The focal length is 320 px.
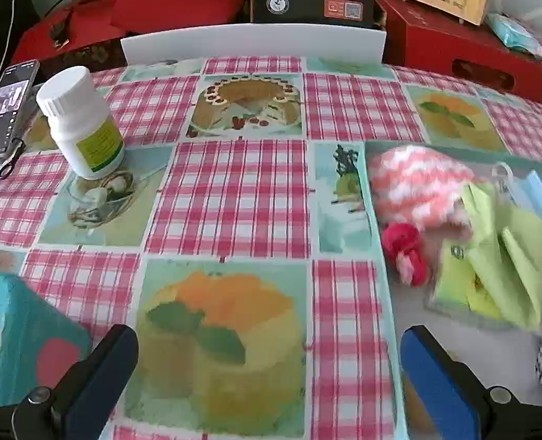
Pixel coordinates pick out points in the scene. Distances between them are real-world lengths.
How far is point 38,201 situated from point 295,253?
0.249 m

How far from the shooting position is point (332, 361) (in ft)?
0.562

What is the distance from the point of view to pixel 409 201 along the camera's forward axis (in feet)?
0.673

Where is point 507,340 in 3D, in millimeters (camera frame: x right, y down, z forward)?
(166, 81, 165)

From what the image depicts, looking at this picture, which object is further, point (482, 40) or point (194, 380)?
point (482, 40)

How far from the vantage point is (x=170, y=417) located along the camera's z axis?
154 millimetres

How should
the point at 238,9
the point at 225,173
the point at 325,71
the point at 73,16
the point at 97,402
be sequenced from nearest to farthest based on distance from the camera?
the point at 97,402 → the point at 225,173 → the point at 325,71 → the point at 238,9 → the point at 73,16

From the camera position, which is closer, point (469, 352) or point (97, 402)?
point (97, 402)

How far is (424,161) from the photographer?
205mm

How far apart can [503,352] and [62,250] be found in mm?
341

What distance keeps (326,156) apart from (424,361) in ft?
0.689

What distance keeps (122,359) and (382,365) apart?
0.147m

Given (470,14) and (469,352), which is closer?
(469,352)

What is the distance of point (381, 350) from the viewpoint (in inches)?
6.83

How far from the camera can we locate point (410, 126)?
29.6 centimetres

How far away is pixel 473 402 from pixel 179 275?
0.186 m

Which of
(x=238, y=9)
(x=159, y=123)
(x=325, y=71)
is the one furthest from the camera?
(x=238, y=9)

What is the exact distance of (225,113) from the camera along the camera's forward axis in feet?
1.013

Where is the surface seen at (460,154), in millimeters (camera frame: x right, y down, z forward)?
(165, -59, 239)

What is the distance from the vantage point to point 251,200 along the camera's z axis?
9.57 inches

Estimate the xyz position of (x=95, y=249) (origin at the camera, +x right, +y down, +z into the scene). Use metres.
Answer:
(-0.136, 0.022, 0.220)

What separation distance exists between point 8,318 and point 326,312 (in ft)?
0.586

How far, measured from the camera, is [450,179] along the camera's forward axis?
0.646 ft
